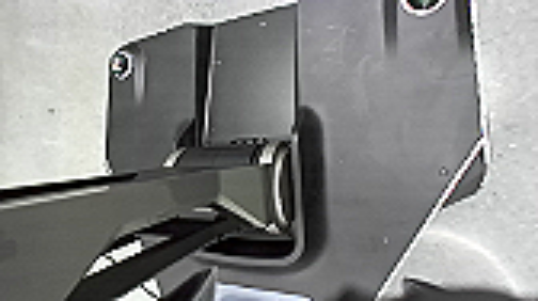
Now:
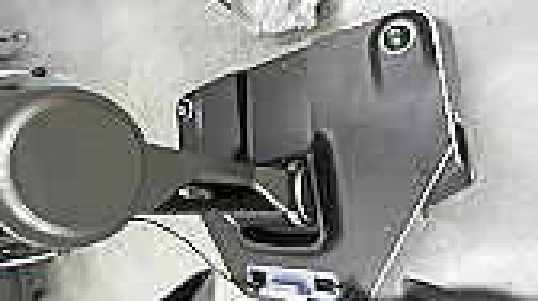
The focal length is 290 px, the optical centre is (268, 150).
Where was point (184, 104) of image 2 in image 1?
[120, 56]
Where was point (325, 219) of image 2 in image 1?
[305, 225]
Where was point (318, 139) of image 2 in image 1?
[304, 118]
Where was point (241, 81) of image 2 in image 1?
[205, 37]
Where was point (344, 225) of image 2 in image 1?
[329, 234]
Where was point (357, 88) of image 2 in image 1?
[363, 54]
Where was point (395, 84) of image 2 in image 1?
[415, 54]
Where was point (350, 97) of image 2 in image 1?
[353, 66]
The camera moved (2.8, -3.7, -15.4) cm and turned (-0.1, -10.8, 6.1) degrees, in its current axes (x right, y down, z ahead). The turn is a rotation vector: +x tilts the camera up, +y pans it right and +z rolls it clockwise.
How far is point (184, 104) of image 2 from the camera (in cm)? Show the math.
Same point in image 1: (120, 56)
Lens distortion: small
Without the rotation = (120, 56) rotated by (0.1, 10.8, -6.1) degrees = (175, 75)
Disparity in y = 75 - 104 = -29 px
Pixels from centre = 75 - 150 = -75 px
Depth = (focal length * move down - pixels from centre * move ahead) / disparity = (290 * (-3.7) - (-75) * (-15.4)) / (-29) = (-1073 - 1155) / (-29) = -2228 / (-29) = 76.8 cm
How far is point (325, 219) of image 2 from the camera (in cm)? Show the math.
Same point in image 1: (305, 225)
Lens distortion: small
Without the rotation = (305, 225) rotated by (0.1, 10.8, -6.1) degrees = (371, 220)
Disparity in x = 371 - 325 = 46 px
Pixels from centre = 371 - 268 = 103 px
Depth = (focal length * move right - pixels from centre * move ahead) / disparity = (290 * 2.8 - 103 * (-15.4)) / 46 = (812 - (-1586.2)) / 46 = 2398.2 / 46 = 52.1 cm
